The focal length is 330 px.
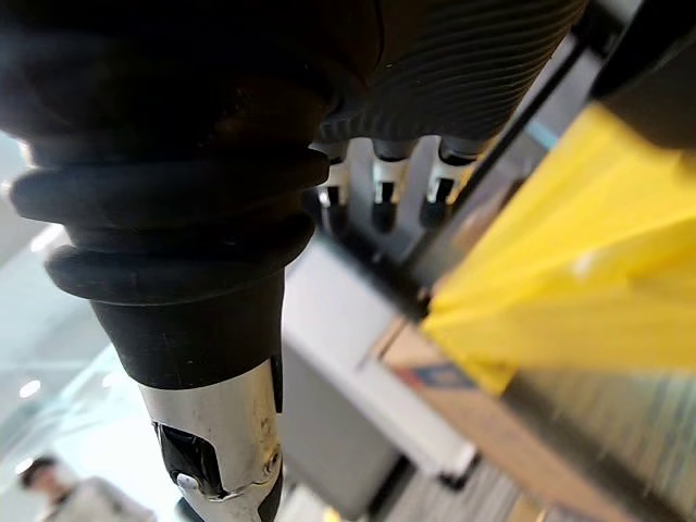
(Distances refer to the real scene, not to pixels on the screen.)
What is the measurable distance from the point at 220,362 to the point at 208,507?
41 millimetres

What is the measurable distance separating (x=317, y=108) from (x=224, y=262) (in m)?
0.034

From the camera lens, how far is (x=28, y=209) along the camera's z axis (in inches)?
2.09

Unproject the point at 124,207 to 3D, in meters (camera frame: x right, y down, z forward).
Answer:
(-0.032, -0.010, 0.049)

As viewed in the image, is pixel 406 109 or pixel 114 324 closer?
pixel 114 324

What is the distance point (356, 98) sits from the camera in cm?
6.9

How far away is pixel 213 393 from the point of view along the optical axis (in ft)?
0.232

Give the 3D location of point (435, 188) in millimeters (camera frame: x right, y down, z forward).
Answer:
(48, -42, 165)

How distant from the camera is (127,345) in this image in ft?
0.212

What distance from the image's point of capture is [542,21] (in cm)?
6.6

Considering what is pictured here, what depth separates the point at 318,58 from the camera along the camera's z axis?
5.5 cm

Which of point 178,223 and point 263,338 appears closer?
point 178,223

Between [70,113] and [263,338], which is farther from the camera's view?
[263,338]

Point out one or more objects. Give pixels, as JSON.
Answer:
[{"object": "person", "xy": [54, 489]}]

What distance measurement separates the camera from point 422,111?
0.299 ft

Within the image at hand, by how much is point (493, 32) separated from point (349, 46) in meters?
0.032

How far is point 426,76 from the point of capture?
7.8cm

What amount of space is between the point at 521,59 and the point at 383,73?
31mm
